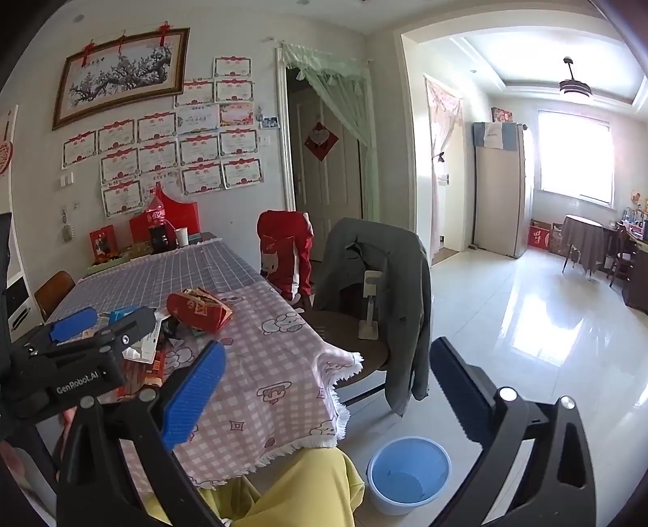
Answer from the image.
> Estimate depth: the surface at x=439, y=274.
2.352 m
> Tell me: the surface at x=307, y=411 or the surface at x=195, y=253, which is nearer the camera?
The surface at x=307, y=411
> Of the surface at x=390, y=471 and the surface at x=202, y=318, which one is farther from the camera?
The surface at x=390, y=471
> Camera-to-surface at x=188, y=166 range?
1.292 m
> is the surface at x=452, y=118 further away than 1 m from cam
Yes
